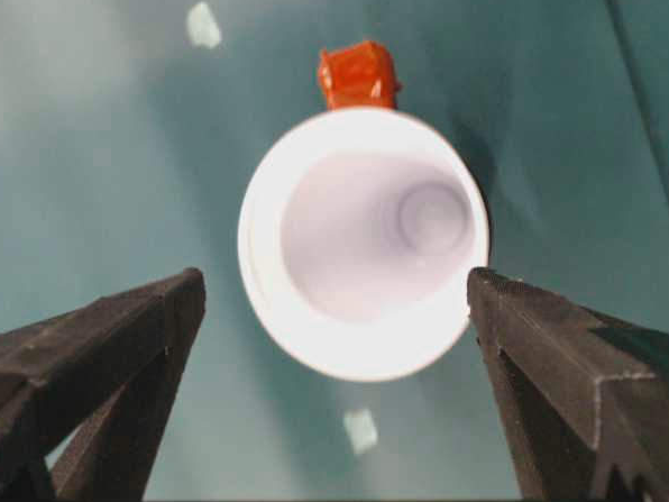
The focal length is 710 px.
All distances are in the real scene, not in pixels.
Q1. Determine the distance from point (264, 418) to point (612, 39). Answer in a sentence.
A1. Measured point to point, point (264, 418) and point (612, 39) are 21.7 cm apart.

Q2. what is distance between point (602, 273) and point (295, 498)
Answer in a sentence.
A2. The distance separating point (602, 273) and point (295, 498) is roughly 17.1 cm.

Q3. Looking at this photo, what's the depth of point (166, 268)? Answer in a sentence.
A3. Point (166, 268) appears at a camera distance of 31.3 cm.

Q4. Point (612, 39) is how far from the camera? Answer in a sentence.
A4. The depth of point (612, 39) is 27.0 cm.

